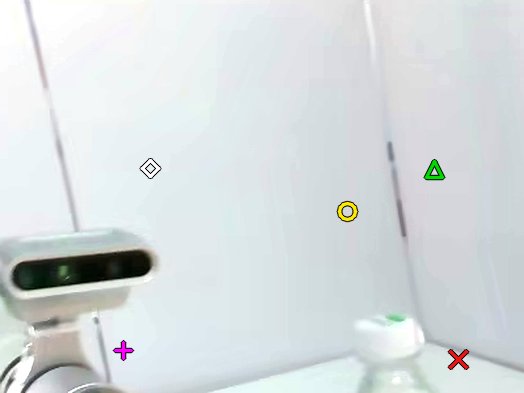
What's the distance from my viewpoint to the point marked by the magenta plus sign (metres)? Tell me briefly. Estimated at 0.917 m.
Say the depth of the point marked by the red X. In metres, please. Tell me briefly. About 0.933 m from the camera.
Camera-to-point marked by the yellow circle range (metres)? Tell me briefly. I'd estimate 0.989 m.
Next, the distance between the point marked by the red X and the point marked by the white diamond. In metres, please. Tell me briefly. Close to 0.424 m.
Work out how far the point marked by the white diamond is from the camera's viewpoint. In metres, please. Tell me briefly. Depth: 0.915 m.
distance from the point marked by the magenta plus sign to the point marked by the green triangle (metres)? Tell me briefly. 0.428 m or so.
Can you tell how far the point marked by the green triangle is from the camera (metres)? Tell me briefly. I'd say 0.969 m.
